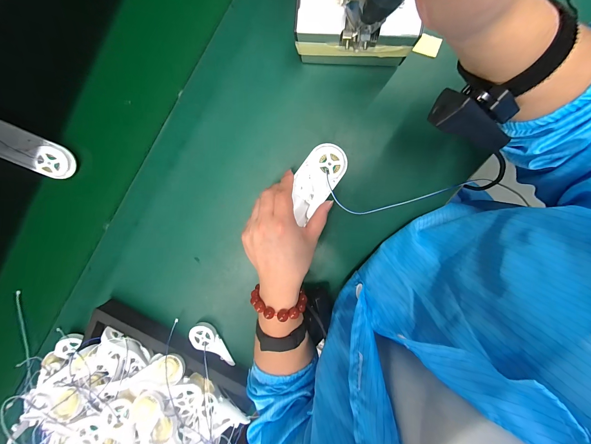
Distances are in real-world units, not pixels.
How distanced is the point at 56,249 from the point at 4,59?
396mm

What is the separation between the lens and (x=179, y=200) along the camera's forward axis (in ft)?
1.297

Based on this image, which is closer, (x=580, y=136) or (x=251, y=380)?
(x=580, y=136)

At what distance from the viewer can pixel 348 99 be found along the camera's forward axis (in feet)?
1.117

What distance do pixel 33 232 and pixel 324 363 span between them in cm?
53.7

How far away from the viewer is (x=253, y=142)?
1.195 ft

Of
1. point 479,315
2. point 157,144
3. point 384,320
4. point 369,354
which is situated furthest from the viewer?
point 157,144

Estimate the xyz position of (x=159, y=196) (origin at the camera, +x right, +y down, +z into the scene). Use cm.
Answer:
(-21.0, -3.9, 39.3)

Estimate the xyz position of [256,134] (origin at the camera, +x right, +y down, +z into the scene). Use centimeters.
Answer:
(-5.6, -12.4, 36.1)

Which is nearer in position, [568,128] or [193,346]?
[568,128]

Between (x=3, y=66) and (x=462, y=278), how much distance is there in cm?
87.8

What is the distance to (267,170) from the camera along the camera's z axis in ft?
1.225

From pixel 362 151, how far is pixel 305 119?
91 millimetres

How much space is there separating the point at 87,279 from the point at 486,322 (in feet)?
1.808

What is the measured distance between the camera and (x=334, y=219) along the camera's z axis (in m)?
0.383

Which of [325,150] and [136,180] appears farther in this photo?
[136,180]

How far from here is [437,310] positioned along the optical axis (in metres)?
0.242

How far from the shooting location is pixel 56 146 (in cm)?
37.9

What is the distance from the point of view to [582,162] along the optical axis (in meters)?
0.215

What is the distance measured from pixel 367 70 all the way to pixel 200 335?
0.469 metres

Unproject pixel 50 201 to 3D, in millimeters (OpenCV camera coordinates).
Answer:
(-422, -36, 440)

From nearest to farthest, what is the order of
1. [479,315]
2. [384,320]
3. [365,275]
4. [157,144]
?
[479,315] < [384,320] < [365,275] < [157,144]

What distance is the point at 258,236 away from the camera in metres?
0.307
